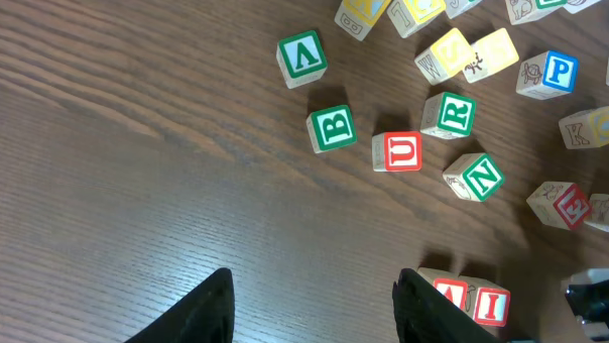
Input: What's the range from the camera to point (562, 272)? Say it as you would aloud.
Output: three hundred three millimetres
Input: What's the range from the camera to point (606, 274)? Say it as you would aloud.
Output: two hundred three millimetres
Input: does point (99, 329) sit further than 600 millimetres away from the lens
Yes or no?
Output: no
